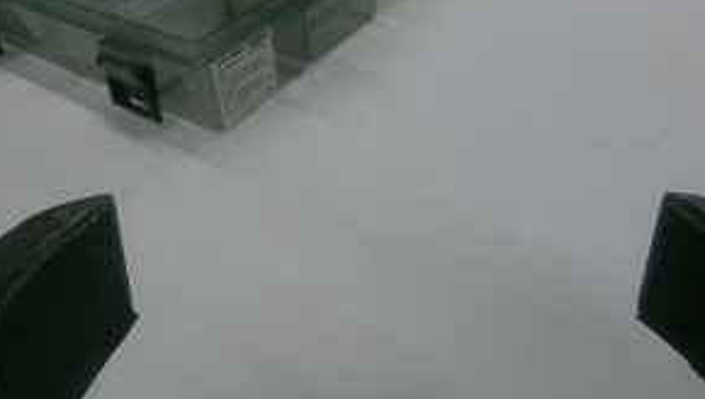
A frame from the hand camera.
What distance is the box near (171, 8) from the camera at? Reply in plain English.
23.3 cm, roughly.

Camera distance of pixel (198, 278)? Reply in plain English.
About 16.8 cm.

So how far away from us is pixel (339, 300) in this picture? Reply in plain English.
Estimated at 16.0 cm.

